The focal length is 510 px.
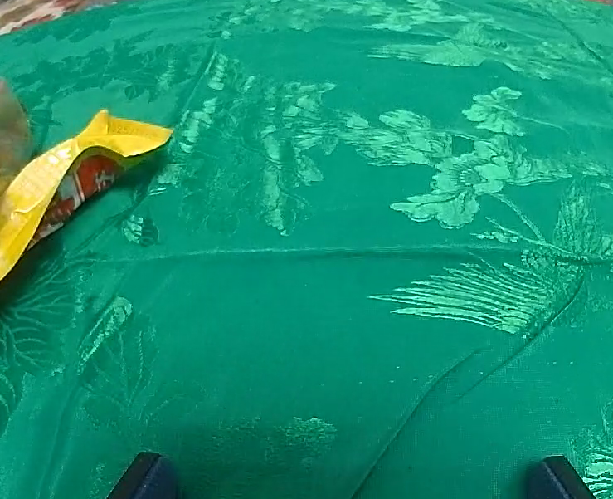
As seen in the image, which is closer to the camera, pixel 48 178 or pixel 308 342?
pixel 308 342

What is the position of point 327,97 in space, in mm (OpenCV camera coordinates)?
(9, -73, 236)

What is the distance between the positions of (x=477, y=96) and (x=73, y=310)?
20.0 cm

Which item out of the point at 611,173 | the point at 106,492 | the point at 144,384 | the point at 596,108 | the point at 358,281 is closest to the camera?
the point at 106,492

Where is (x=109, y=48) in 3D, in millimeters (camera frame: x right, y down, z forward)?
(-140, -146, 326)

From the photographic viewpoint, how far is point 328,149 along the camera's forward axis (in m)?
0.20

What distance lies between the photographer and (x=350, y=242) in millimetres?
163

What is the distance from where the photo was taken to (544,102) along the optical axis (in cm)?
22.9

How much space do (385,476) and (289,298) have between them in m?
0.06

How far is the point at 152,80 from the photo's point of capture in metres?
0.27

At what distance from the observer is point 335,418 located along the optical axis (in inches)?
4.69

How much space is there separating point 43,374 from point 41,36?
0.38 meters

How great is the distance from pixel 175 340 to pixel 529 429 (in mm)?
98

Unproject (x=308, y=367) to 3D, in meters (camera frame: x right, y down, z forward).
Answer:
(0.001, 0.031, 0.130)

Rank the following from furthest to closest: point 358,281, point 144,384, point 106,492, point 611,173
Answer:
1. point 611,173
2. point 358,281
3. point 144,384
4. point 106,492

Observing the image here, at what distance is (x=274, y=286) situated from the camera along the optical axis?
151 millimetres

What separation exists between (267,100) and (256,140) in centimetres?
3.7

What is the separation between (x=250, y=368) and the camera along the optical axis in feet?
0.43

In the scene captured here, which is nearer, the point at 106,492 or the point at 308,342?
the point at 106,492

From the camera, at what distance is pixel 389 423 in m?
0.12

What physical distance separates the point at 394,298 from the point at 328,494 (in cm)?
6.1

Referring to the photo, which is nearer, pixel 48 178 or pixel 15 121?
pixel 48 178

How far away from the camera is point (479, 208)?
172 millimetres
